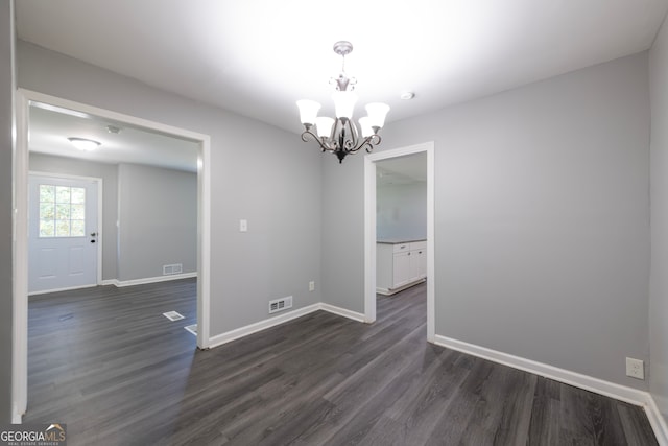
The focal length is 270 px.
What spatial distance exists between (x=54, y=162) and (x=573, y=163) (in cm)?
754

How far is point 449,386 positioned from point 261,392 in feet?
4.75

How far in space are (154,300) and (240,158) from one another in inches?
121

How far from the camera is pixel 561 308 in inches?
85.8

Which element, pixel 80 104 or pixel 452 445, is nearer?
pixel 452 445

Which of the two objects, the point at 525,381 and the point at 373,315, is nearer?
the point at 525,381

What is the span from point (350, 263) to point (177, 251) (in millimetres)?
4548

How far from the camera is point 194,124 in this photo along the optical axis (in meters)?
2.65

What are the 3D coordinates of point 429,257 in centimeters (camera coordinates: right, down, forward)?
(102, 37, 289)

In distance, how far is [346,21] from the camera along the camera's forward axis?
5.32 ft

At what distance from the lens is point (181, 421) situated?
172 cm

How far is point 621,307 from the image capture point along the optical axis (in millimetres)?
1953

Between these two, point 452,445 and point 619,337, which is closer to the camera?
point 452,445

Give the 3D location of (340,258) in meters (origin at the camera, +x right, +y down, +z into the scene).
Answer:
(0.09, 0.49, 3.73)

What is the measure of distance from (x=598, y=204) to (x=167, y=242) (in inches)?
273

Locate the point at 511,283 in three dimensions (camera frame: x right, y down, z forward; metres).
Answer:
(1.58, 0.54, 2.41)

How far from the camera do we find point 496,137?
2.49 metres

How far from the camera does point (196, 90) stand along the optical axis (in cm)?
246

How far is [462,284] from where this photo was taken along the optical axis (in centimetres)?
269

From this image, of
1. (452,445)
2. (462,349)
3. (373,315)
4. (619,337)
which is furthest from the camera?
(373,315)

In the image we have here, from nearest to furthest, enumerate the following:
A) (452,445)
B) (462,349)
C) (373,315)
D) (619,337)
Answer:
(452,445)
(619,337)
(462,349)
(373,315)

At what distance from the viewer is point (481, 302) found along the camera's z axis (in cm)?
258

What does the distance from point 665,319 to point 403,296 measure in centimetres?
329
